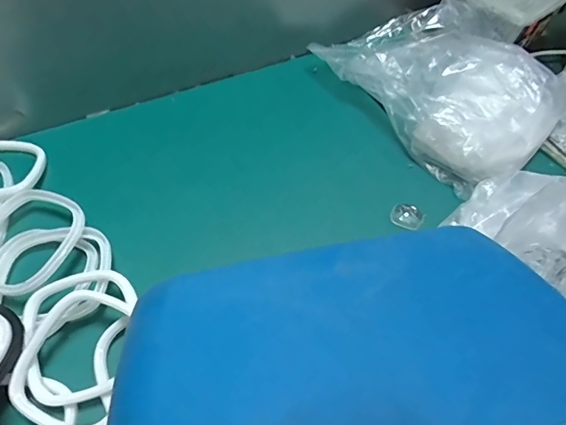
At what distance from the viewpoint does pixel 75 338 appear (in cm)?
45.6

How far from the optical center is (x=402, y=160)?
2.104 ft

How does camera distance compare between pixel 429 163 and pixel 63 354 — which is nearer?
pixel 63 354

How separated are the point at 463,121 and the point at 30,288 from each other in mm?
572

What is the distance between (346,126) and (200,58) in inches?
11.57

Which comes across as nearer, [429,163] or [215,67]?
[429,163]

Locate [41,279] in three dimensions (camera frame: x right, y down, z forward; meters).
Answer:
(-0.267, 0.076, 0.474)

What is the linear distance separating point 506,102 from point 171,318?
23.15 inches

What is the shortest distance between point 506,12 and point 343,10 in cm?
32.0

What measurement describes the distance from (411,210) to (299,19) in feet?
1.904

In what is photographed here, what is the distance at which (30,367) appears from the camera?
0.415 metres

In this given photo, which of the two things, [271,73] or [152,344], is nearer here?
[152,344]

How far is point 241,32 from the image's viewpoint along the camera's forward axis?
2.520ft

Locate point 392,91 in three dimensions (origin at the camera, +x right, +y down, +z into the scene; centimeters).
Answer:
(16.7, -18.2, 64.8)

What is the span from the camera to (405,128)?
632 millimetres

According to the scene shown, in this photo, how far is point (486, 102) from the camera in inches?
23.48

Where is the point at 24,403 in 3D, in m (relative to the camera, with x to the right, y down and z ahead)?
(-0.243, 0.180, 0.394)

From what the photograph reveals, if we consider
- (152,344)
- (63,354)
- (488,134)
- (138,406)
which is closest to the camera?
(138,406)

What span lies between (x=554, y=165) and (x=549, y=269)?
0.207m

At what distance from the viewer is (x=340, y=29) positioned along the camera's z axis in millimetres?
928

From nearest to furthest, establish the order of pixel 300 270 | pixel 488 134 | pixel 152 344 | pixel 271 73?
pixel 152 344 < pixel 300 270 < pixel 488 134 < pixel 271 73

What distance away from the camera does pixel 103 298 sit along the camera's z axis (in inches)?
17.01

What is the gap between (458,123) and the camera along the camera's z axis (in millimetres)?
573
